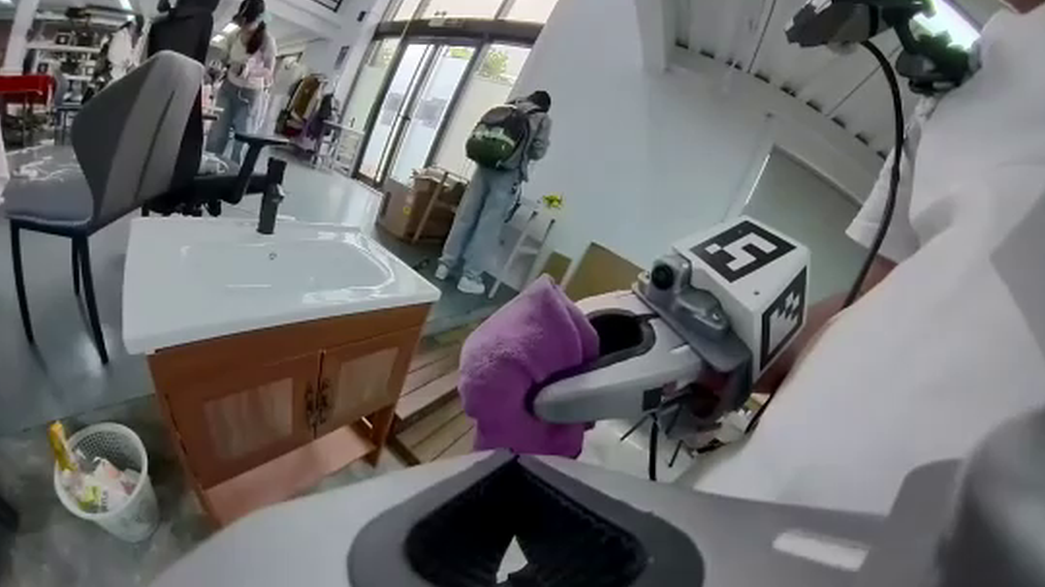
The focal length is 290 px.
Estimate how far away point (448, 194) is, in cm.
277.3
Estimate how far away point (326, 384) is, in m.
0.573
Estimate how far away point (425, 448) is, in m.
1.101
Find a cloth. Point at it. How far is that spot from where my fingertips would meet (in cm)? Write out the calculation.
Where the fingertips would meet: at (529, 445), depth ≈ 11.0 cm
Cloth: at (520, 367), depth ≈ 16.1 cm
Forward = object depth - fingertip depth = 16.1 - 11.0 = 5.1 cm
Right of the fingertips ≈ -0.2 cm
Down from the fingertips ≈ -2.2 cm
Straight-line distance = √(forward² + right² + down²) = √(5.1² + (-0.2)² + (-2.2)²) = 5.6 cm
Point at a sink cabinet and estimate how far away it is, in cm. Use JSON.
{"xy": [287, 403], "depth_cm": 49.9}
